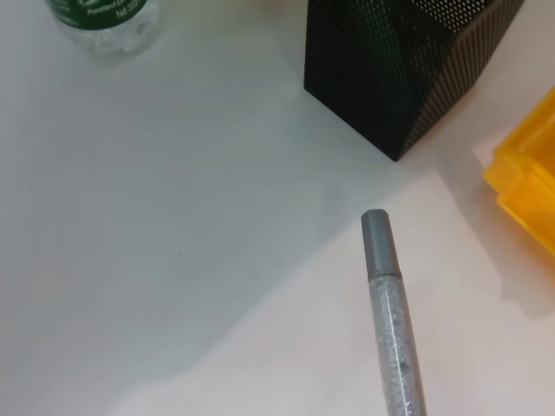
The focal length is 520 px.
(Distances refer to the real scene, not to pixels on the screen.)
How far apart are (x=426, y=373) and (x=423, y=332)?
1.9cm

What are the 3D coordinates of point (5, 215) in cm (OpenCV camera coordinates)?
(-14.8, 0.3, 28.3)

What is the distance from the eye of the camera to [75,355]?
0.843ft

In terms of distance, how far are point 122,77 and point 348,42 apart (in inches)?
5.61

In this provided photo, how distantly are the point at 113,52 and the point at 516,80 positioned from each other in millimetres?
233

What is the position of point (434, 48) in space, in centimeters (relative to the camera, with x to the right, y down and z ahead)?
(5.8, -6.1, 20.2)

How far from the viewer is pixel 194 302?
0.265m

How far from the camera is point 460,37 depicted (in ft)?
0.636

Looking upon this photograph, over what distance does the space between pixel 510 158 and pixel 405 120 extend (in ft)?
0.172

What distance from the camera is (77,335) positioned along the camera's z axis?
0.854 feet

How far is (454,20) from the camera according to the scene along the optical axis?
0.630 ft

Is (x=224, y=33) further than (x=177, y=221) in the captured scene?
Yes

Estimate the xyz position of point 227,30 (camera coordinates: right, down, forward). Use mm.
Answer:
(-34, -108, 319)

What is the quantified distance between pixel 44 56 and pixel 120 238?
0.127m

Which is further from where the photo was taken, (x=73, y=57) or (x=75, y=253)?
(x=73, y=57)

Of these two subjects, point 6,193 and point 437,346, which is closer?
point 437,346

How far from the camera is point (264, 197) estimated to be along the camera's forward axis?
0.283m

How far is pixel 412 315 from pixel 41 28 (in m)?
0.274

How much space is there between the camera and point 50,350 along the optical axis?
25.8 centimetres

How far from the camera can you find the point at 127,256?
27.3 cm

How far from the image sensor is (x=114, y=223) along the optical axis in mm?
280
